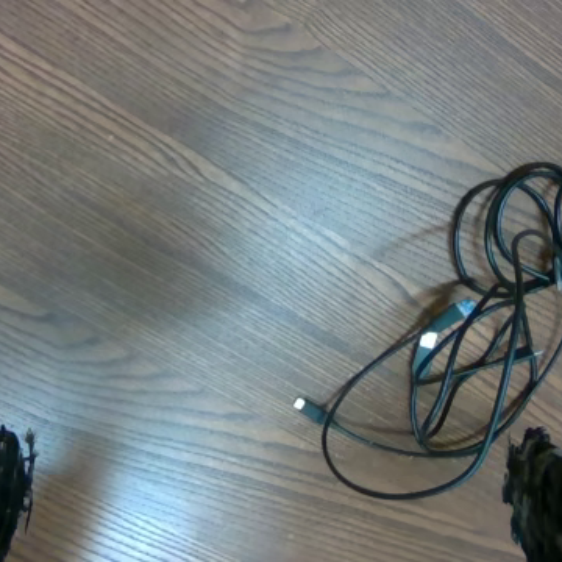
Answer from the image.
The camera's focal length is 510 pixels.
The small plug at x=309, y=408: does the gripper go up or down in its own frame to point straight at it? The gripper should go down.
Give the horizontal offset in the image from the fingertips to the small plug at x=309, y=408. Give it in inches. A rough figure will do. Right 1 inch.
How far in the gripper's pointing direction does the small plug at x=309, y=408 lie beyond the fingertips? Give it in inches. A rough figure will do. 11 inches.
